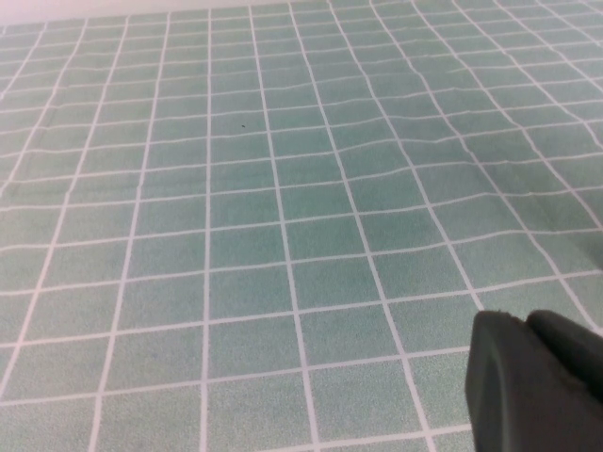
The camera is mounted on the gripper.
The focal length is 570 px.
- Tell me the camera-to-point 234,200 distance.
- 38.9 centimetres
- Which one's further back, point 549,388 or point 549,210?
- point 549,210
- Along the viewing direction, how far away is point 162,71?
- 56.1 centimetres
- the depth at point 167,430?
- 25.3 centimetres
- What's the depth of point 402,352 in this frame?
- 28.1 centimetres
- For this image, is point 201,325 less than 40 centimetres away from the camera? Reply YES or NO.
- YES
